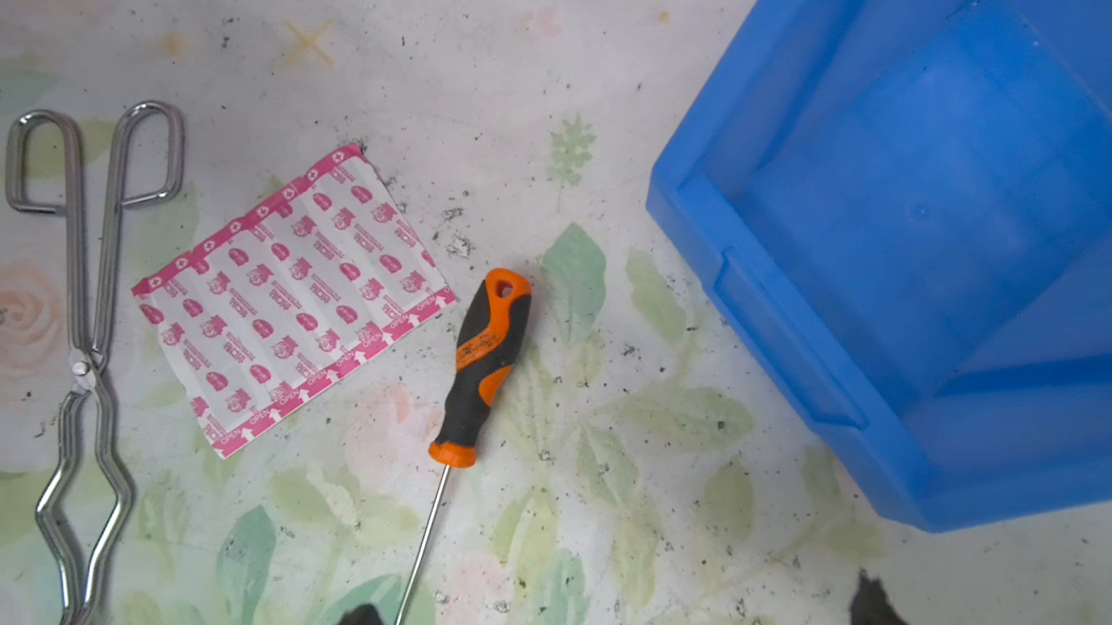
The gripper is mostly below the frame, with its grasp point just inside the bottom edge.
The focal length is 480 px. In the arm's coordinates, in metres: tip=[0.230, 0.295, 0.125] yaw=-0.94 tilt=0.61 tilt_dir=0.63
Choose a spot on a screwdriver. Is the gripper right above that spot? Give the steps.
Screwdriver: pixel (451, 451)
Spot straight below the gripper: (614, 513)
Error right in the image ~ -0.067 m
Error up in the image ~ 0.027 m
Image right, in the arm's axes = (cos(yaw), sin(yaw)) = (cos(-0.94), sin(-0.94)) = (0.590, -0.808)
Image up, in the arm's axes = (-sin(yaw), cos(yaw)) = (0.808, 0.590)
Move = error right * image right + error up * image up = -0.067 * (0.590, -0.808) + 0.027 * (0.808, 0.590) = (-0.018, 0.070) m
Target = tip + move = (0.230, 0.295) + (-0.018, 0.070) = (0.212, 0.365) m
Distance to move = sqrt((-0.018)**2 + 0.070**2) = 0.072 m
Lined up (within 0.02 m)? 0.072 >= 0.02, so no
